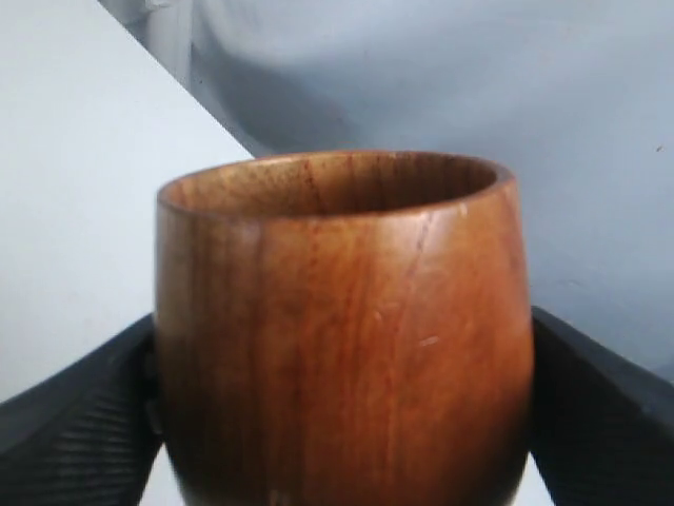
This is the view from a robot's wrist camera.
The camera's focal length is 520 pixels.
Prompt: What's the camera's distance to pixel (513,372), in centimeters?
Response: 8.6 cm.

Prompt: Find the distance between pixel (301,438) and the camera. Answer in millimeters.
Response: 72 mm.

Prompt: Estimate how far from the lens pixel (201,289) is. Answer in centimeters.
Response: 7.6 cm.

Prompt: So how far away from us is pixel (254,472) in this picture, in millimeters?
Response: 76 mm.

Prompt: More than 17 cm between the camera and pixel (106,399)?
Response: No.

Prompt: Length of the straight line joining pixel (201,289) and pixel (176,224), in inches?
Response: 0.4 in.

